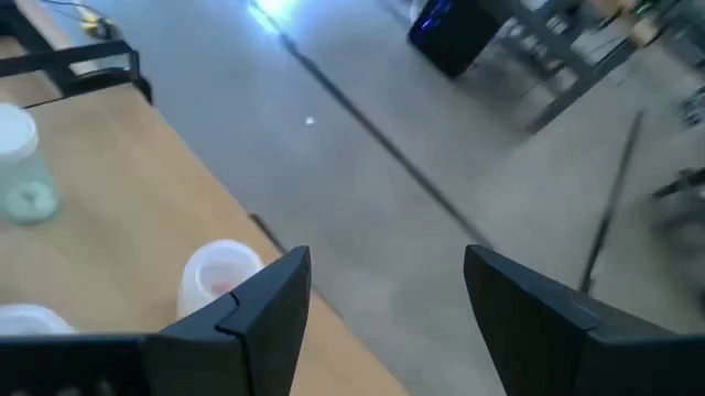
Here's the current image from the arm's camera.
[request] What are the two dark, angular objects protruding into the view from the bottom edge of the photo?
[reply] Gripper fingers
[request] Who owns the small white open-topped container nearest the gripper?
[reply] The owner of the container cannot be determined from the photo.
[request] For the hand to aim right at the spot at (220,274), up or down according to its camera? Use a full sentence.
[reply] For pointing at the spot at (220,274), the required shift in the wrist image is down.
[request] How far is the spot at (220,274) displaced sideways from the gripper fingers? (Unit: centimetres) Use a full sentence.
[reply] Relative to the jaws, the side-to-side position of the spot at (220,274) is 6.6 centimetres to the left.
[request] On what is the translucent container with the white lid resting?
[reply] It is resting on the light brown wooden tabletop.
